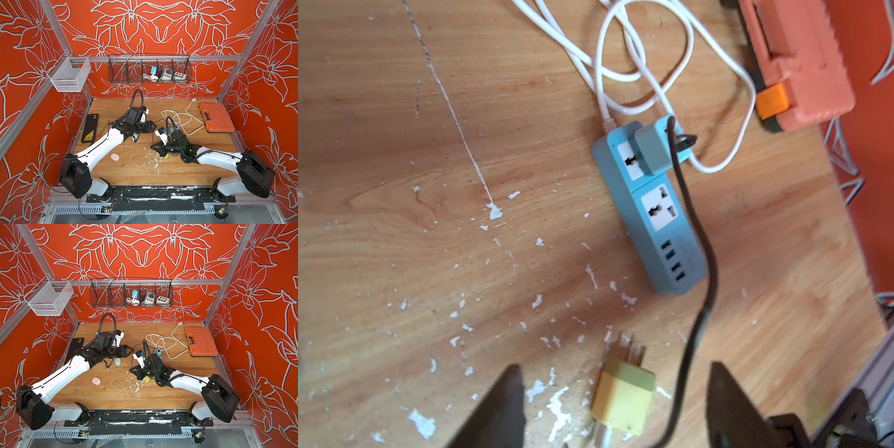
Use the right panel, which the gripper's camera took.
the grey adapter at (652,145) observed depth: 0.294 meters
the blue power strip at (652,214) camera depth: 0.323 meters
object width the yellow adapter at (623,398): 0.047 meters
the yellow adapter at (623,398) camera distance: 0.272 meters
